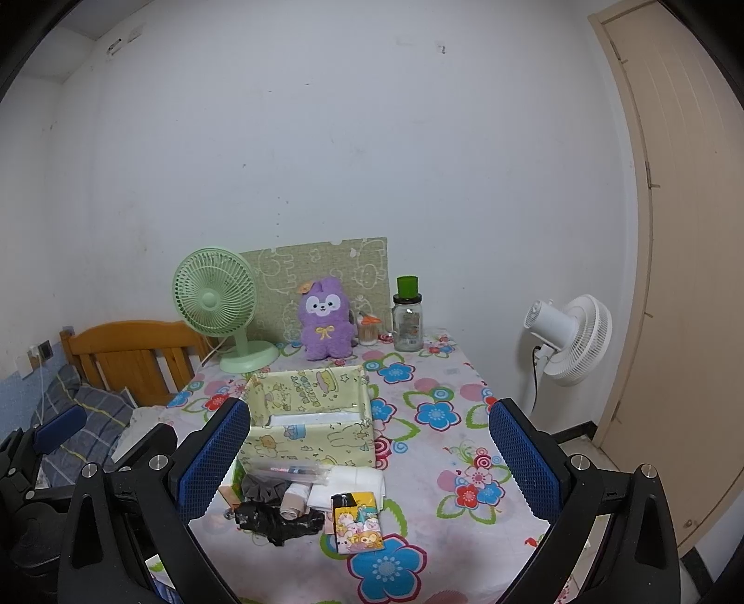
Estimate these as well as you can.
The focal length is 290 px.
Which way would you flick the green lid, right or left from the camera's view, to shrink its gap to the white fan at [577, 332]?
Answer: right
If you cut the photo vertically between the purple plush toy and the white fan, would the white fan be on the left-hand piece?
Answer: no
